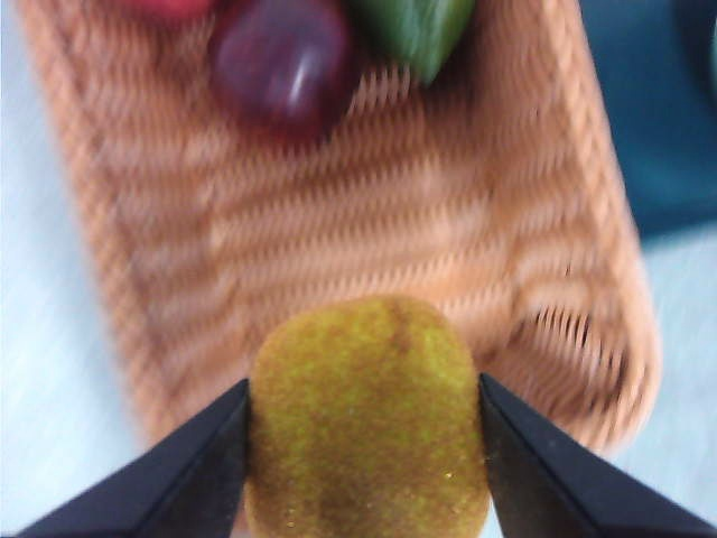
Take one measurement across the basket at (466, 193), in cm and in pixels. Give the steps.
True size ≈ 20.5 cm
Edge pixels: (83, 225), (632, 225)
Apparent size = 632 − 83 = 549 px
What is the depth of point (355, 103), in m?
0.24
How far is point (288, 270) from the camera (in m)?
0.25
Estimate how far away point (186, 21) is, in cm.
21.5
